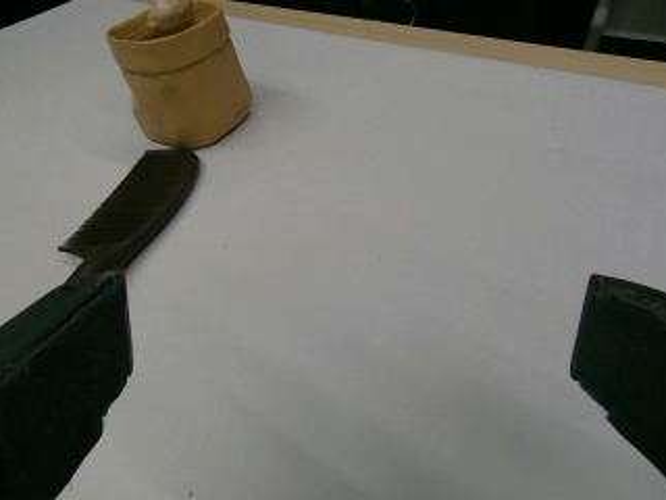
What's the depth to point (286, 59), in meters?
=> 0.411 m.
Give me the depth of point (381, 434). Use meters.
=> 0.169 m.
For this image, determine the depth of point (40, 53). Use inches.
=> 18.9 in.
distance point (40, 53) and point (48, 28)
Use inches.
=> 3.5 in.
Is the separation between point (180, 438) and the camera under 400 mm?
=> Yes.
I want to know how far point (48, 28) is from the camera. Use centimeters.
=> 54.1 cm.
